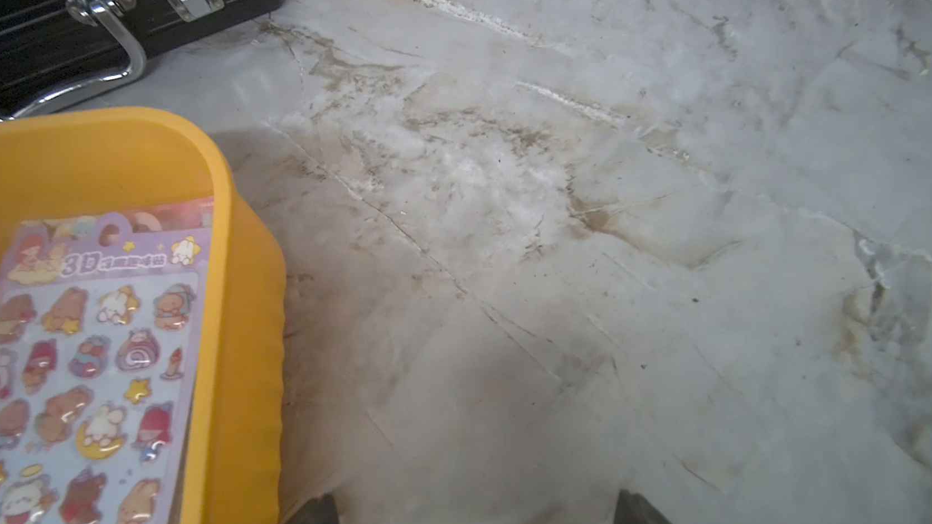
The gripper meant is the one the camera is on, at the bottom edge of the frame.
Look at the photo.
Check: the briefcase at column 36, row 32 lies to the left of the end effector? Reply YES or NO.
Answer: YES
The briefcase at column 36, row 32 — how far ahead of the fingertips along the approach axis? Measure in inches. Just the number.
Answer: 7.6
